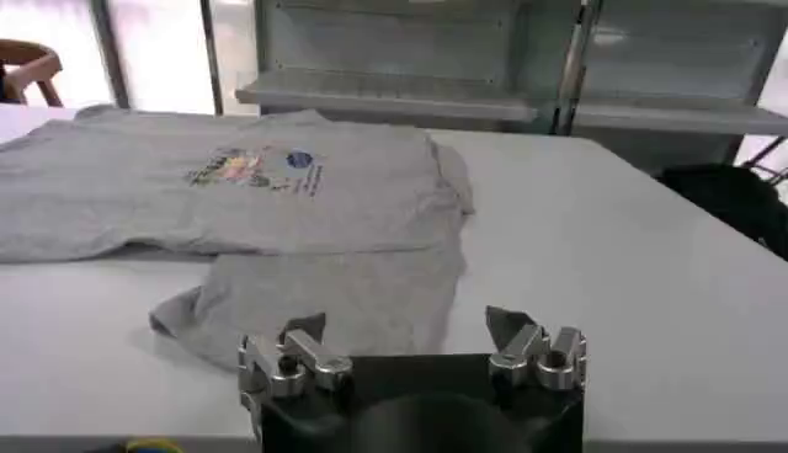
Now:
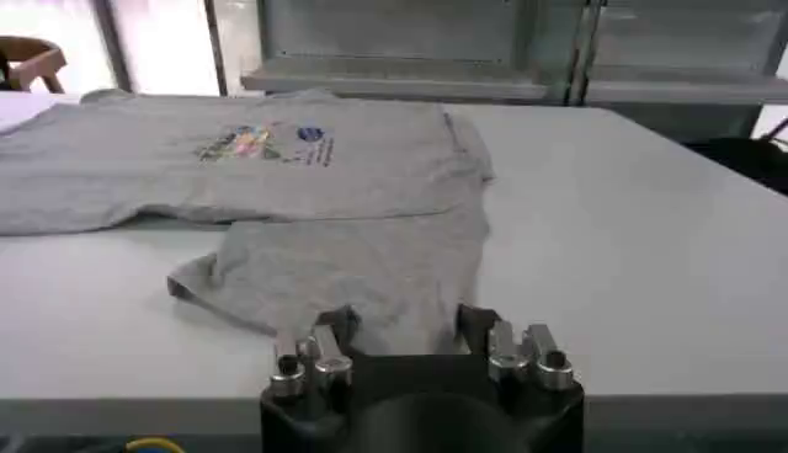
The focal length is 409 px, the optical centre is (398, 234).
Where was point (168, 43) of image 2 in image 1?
[165, 51]
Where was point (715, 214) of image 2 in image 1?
[676, 261]
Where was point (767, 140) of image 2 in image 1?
[749, 168]
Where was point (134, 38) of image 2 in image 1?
[132, 45]
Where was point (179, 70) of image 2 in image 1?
[175, 78]
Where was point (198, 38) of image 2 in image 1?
[196, 47]
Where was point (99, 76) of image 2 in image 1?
[94, 81]
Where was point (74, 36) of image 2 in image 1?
[71, 40]
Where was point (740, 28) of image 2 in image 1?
[723, 58]
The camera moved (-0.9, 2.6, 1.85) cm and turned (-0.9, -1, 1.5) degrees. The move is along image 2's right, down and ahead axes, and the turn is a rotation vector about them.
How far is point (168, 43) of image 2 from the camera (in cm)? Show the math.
Match in image 1: (165, 51)
Lens distortion: small
Corrected for the turn = (165, 51) rotated by (0.9, 1, -1.5) degrees = (168, 51)
Shift in y = 51 − 43 = 8 px, too small to triangulate
Depth ≈ 168.7 cm
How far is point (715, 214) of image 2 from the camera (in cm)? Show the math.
Match in image 1: (676, 261)
Lens distortion: small
Corrected for the turn = (676, 261) rotated by (0.9, 1, -1.5) degrees = (687, 247)
Shift in y = 247 − 214 = 33 px
Pixels from centre = 247 − 234 = 13 px
Depth = (focal length × move down − pixels from centre × move ahead) ÷ shift = (409 × 2.6 − 13 × 1.85) ÷ 33 = (1063.4 − 24.05) ÷ 33 = 1039.35 ÷ 33 = 31.5 cm
